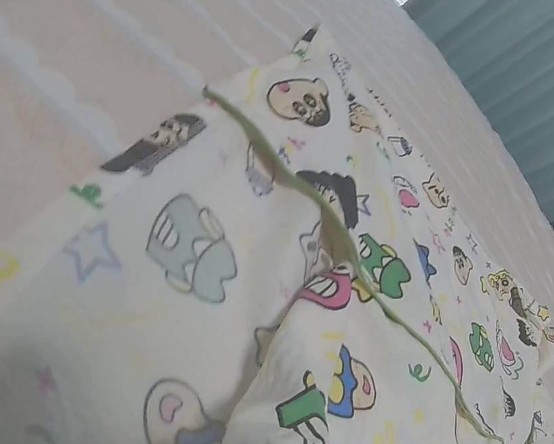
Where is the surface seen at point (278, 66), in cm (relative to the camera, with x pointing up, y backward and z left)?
(13.0, -28.2, -0.1)

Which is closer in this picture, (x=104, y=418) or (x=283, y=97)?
(x=104, y=418)

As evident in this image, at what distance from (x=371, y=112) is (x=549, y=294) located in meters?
0.702

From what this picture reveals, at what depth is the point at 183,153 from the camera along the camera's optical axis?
17.1cm

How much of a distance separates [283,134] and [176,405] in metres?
0.169

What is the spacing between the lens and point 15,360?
8.5cm

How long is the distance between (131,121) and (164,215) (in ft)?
0.185

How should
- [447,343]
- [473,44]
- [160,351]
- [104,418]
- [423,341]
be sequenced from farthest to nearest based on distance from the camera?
[473,44] → [447,343] → [423,341] → [160,351] → [104,418]

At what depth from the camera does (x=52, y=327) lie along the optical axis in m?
0.097

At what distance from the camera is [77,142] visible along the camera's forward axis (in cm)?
14.1

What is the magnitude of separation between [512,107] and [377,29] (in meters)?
1.168

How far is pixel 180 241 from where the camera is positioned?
0.146m

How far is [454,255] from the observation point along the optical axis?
1.091 feet

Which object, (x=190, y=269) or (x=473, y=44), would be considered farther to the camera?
(x=473, y=44)

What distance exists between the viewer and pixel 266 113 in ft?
0.727

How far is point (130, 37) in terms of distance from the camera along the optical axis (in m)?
0.195

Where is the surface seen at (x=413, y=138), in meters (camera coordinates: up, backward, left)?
(0.110, -0.431, -0.174)

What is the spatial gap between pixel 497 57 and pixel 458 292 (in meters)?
1.465

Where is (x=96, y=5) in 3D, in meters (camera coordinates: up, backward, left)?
(0.141, -0.191, 0.112)

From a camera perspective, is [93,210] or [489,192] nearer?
[93,210]

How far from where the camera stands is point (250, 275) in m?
0.156

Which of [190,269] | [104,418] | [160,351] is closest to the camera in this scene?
[104,418]
